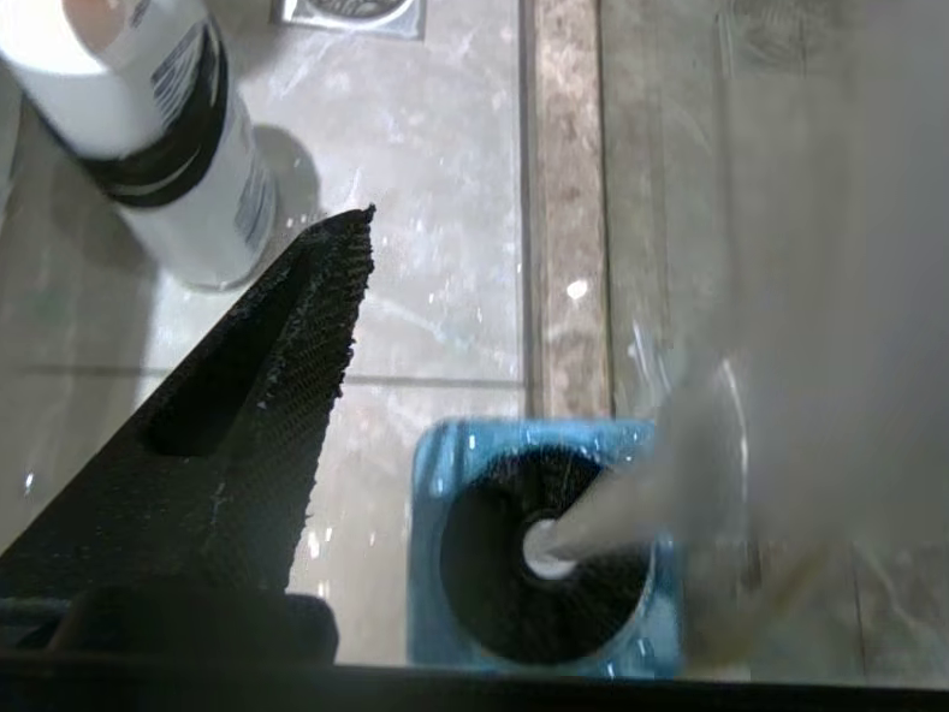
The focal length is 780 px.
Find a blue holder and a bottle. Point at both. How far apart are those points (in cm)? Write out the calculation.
Blue holder: at (464, 445), depth ≈ 29.6 cm
Bottle: at (106, 39), depth ≈ 24.9 cm
Difference across the image ≈ 17.9 cm
Depth difference = 29.6 - 24.9 = 4.7 cm
Straight-line distance = √(difference across the image² + depth difference²) = √(17.9² + 4.7²) = 18.5 cm
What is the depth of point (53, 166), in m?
0.455
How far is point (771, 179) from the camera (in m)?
0.539
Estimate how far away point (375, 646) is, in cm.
42.6
